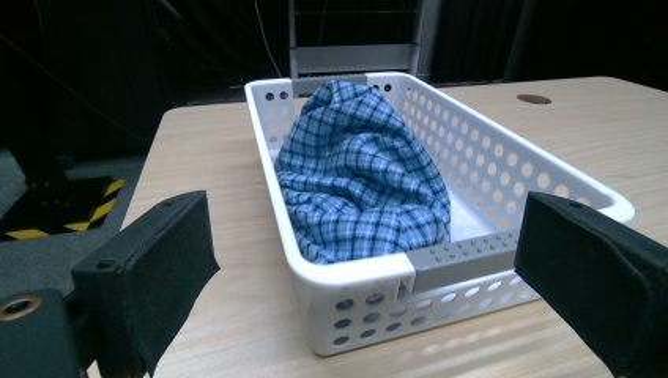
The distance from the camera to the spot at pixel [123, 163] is 163.4 cm.
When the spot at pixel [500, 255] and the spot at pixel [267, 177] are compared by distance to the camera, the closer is the spot at pixel [500, 255].
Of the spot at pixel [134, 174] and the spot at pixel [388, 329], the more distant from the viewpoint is the spot at pixel [134, 174].
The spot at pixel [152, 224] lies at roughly 7.4 cm from the camera.
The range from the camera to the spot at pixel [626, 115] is 48.3 cm.
